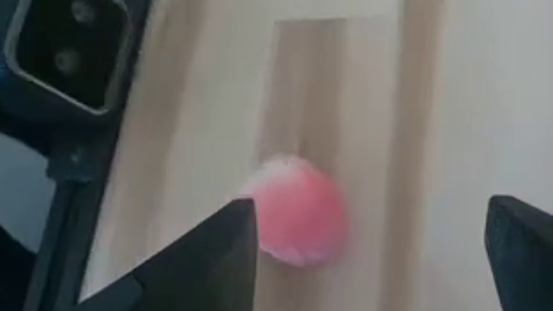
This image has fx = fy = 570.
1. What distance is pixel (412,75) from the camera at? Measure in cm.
about 17.5 cm
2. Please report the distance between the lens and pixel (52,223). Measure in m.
about 0.207 m
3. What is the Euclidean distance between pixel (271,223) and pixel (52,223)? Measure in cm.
about 9.2 cm
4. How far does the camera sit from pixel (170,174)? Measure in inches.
about 7.7 in
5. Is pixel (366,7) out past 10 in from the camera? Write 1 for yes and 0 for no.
0
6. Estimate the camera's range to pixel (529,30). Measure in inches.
about 6.5 in
